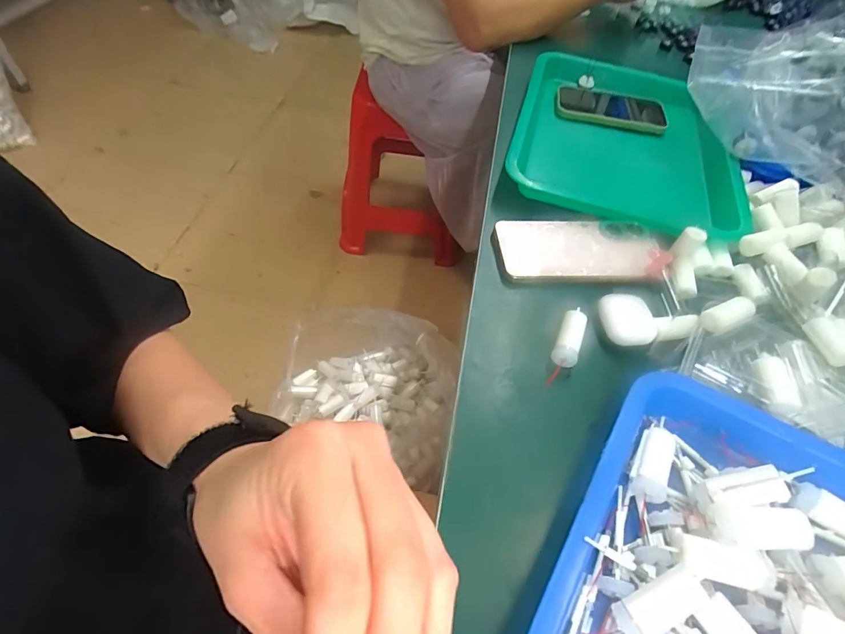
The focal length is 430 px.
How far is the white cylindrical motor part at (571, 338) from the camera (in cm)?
36.7
